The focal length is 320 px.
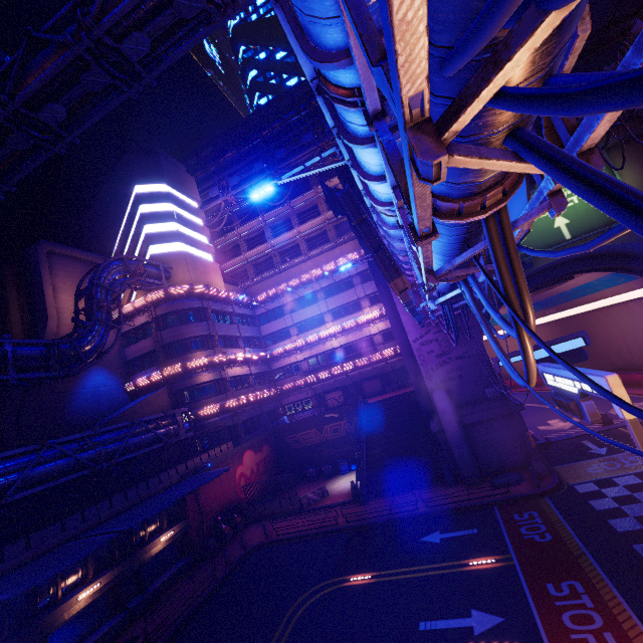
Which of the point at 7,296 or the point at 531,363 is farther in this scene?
the point at 7,296

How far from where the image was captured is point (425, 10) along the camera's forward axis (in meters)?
1.63

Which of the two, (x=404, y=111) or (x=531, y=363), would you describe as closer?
(x=404, y=111)

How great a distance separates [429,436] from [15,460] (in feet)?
85.3

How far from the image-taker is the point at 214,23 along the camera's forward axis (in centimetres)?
1272

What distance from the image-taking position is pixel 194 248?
1506 inches

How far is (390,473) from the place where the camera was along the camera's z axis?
2508cm

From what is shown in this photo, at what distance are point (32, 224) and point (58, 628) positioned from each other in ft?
190

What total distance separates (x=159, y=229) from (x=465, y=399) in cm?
3475

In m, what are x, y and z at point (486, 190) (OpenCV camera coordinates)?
(2.23, -1.77, 4.34)

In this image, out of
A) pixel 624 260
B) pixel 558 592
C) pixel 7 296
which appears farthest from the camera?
pixel 7 296

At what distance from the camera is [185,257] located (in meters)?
35.2

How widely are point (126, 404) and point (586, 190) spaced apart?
1476 inches

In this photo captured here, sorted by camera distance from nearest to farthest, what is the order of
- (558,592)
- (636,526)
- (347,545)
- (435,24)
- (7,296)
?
1. (435,24)
2. (558,592)
3. (636,526)
4. (347,545)
5. (7,296)

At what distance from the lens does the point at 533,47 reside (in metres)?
1.81

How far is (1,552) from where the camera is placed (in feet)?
46.5

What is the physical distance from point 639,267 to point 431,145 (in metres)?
30.5

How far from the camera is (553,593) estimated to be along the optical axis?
36.8ft

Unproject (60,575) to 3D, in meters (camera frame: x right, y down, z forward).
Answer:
(-12.84, 12.49, 15.83)

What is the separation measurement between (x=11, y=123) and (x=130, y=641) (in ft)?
78.2

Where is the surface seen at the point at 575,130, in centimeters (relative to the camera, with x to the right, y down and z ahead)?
(303, -229, 384)

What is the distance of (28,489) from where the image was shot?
15.4 m

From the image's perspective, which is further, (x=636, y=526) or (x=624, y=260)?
(x=624, y=260)
